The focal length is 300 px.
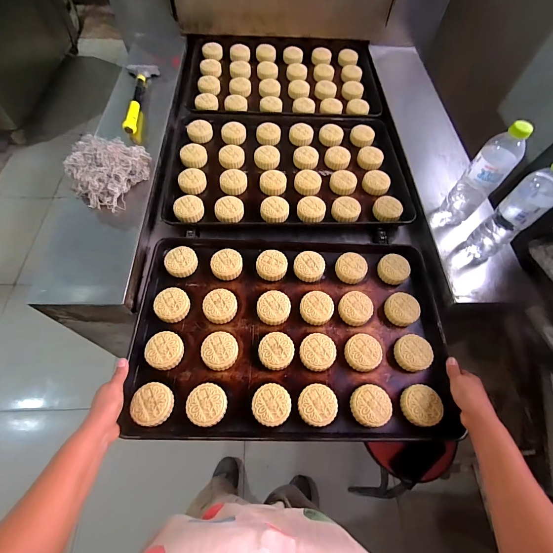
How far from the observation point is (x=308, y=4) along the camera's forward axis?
95.5cm

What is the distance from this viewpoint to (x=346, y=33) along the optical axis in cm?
102.7

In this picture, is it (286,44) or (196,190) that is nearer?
(196,190)

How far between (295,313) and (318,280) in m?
0.098

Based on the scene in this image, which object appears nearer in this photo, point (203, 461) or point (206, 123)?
point (206, 123)

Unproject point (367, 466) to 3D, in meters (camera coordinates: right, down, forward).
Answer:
(0.366, 0.763, 1.195)

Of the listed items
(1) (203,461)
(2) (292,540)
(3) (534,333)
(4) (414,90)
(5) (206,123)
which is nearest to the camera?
(2) (292,540)

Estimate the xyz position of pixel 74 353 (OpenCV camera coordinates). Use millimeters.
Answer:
(-1058, 404, 1555)

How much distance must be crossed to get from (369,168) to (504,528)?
74.6 cm

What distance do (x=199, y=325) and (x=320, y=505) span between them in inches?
40.32

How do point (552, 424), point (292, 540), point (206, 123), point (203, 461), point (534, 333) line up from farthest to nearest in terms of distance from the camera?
point (203, 461) → point (206, 123) → point (534, 333) → point (552, 424) → point (292, 540)

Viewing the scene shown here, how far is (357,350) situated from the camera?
0.562 meters

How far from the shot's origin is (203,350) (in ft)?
1.799

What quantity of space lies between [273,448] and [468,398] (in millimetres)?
983

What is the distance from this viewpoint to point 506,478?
37.4 centimetres

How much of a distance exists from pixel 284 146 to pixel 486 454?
2.598ft

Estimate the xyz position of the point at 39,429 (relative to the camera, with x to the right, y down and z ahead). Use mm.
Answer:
(-1051, 680, 1319)

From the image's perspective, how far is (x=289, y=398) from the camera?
515mm

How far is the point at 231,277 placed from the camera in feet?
2.097

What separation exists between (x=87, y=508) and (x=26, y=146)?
7.421 ft

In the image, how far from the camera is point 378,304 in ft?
2.077

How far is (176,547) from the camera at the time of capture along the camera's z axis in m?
0.251

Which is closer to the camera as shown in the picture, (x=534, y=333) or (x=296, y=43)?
(x=534, y=333)
